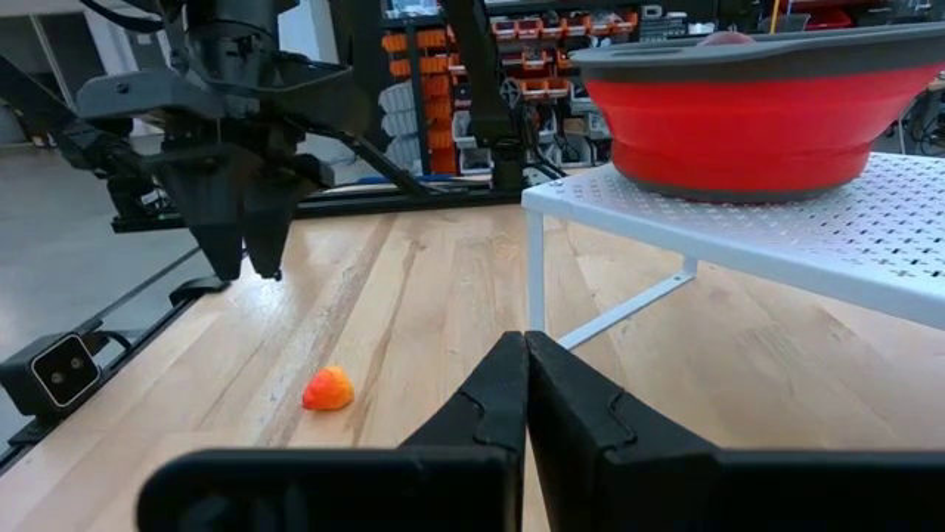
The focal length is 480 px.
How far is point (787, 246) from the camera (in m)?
0.210
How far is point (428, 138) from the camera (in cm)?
300.2
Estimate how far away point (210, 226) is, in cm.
27.7
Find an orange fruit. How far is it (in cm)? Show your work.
Pixel: (330, 390)
Edges: (306, 388), (352, 388)
Apparent size = 352 - 306 = 46 px
True size ≈ 3.1 cm
Depth = focal length · true size / apparent size = 480 · 3.1 / 46 = 32.3 cm
